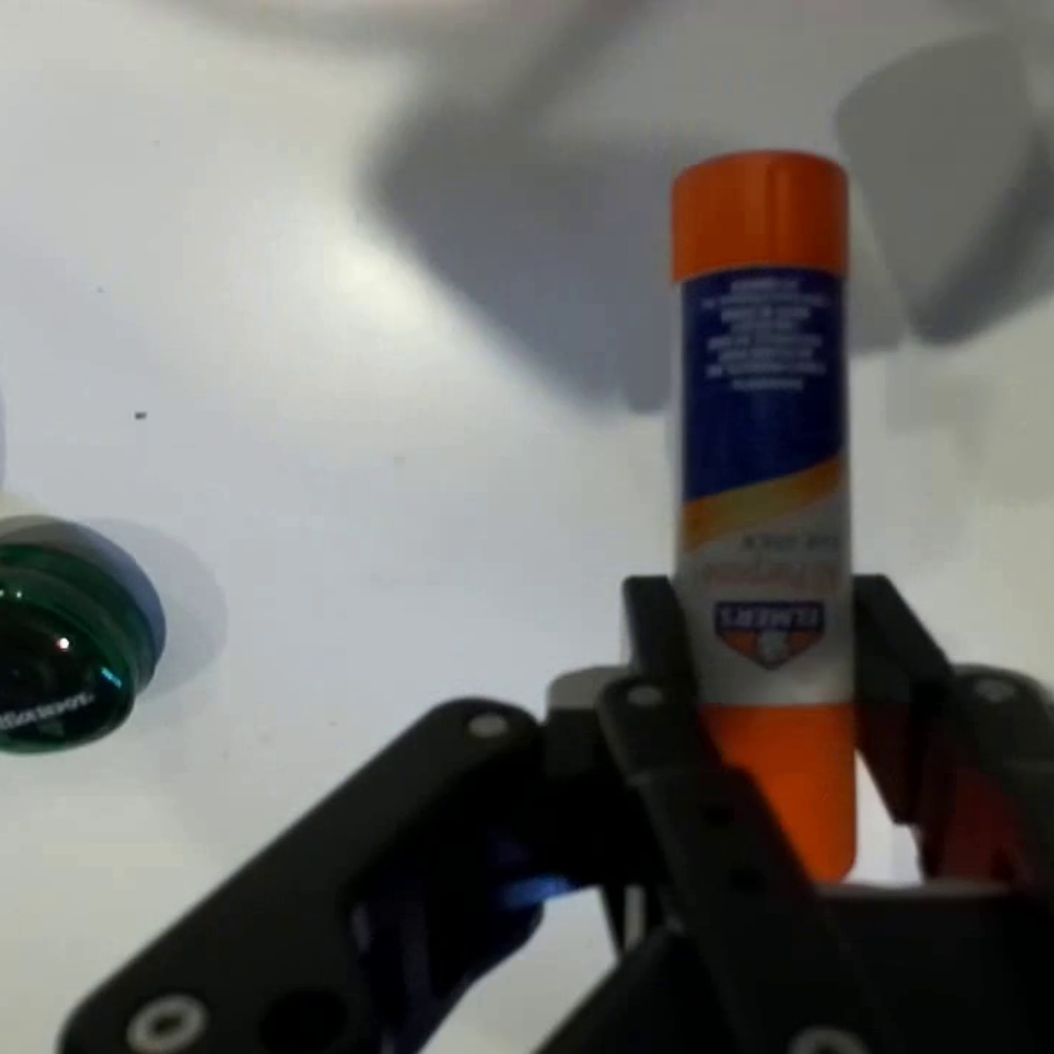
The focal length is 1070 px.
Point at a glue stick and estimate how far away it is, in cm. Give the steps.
Pixel: (763, 202)
Endpoints: (680, 518), (848, 515)
Apparent size = sqrt((848 - 680)^2 + (518 - 515)^2) = 168 px
Physical size: about 2.5 cm
Distance from the camera = focal length * physical size / apparent size = 1070 * 2.5 / 168 = 15.9 cm
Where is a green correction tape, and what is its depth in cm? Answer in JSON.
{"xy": [13, 631], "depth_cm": 23.3}
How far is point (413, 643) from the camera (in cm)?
26.8
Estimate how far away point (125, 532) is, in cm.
24.9
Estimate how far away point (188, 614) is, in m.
0.26
